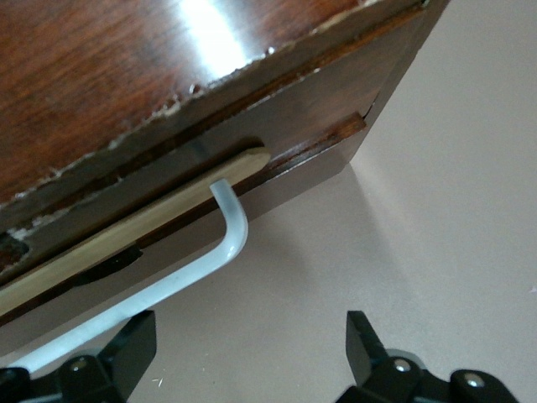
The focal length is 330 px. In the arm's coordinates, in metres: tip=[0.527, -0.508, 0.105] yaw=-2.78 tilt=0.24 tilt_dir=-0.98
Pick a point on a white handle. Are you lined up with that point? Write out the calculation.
White handle: at (233, 241)
Spot straight below the gripper: (267, 297)
Error right in the image ~ 0.000 m
Error up in the image ~ 0.042 m
Image right, in the arm's axes = (cos(yaw), sin(yaw)) = (cos(-2.78), sin(-2.78)) = (-0.935, -0.354)
Image up, in the arm's axes = (-sin(yaw), cos(yaw)) = (0.354, -0.935)
Move = error right * image right + error up * image up = 0.000 * (-0.935, -0.354) + 0.042 * (0.354, -0.935) = (0.015, -0.039) m
Target = tip + move = (0.527, -0.508) + (0.015, -0.039) = (0.542, -0.547) m
Length of the move = sqrt(0.015**2 + (-0.039)**2) = 0.042 m
Lined up (within 0.02 m)? 0.042 >= 0.02, so no
